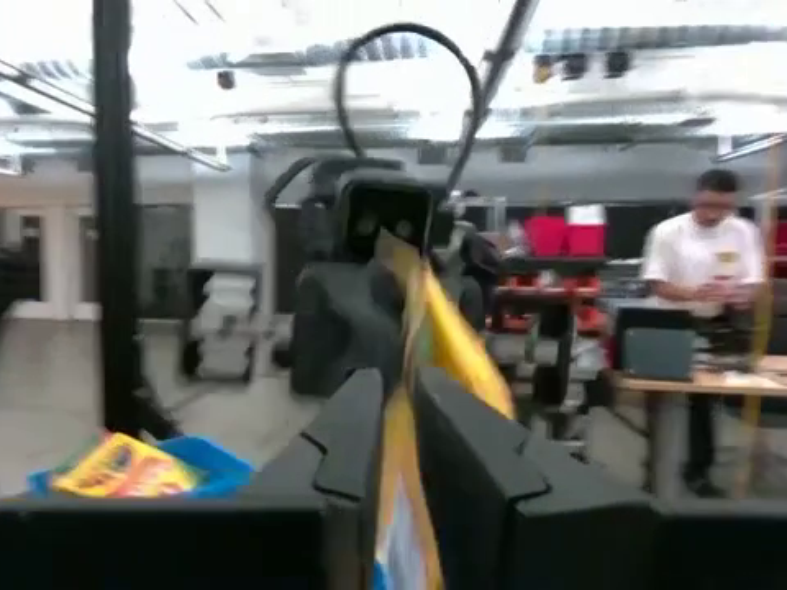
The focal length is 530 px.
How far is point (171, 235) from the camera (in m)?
4.97
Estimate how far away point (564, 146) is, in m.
4.55
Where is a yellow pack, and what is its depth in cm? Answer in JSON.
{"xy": [128, 469], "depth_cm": 43.6}
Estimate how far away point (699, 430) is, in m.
2.55
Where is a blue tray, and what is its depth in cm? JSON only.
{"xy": [227, 469], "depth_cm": 47.0}
